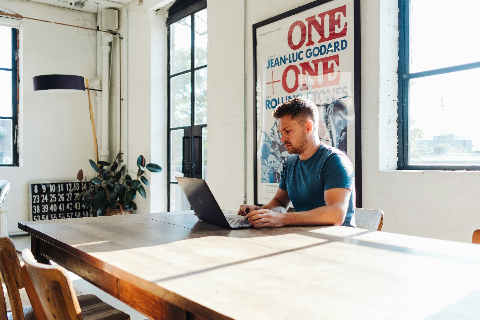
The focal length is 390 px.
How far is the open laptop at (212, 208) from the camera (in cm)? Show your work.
Opposite edges: (175, 177), (252, 226)
True span: about 44.0 cm
Span in the image = sqrt((252 - 175)^2 + (226 - 177)^2) = 91 px
Depth = focal length * true span / span in the image = 390 * 44.0 / 91 = 188.6 cm
